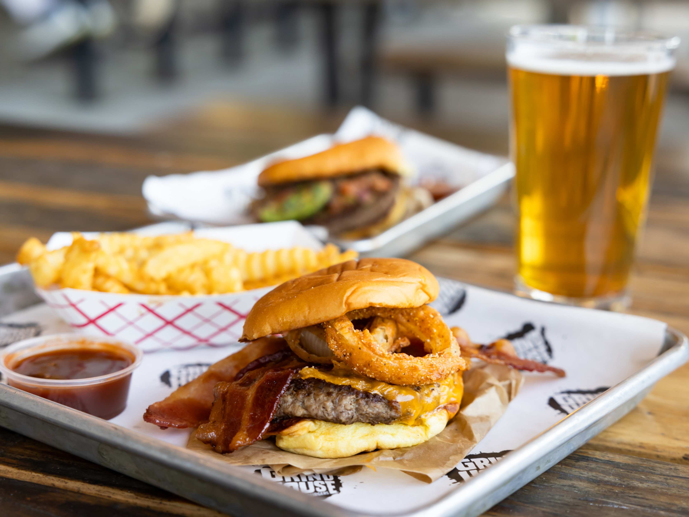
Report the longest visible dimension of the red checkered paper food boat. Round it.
0.16 m.
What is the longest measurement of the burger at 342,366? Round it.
0.14 m.
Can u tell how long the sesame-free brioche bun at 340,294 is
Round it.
0.10 m.
